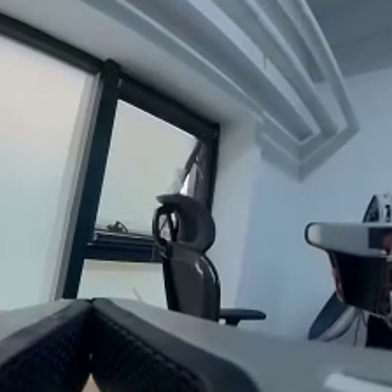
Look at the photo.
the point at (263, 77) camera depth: 165.1 centimeters
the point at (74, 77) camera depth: 109.0 centimeters
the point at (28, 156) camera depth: 93.1 centimeters
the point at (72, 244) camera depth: 101.0 centimeters
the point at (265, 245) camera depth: 187.9 centimeters
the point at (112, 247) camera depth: 121.2 centimeters
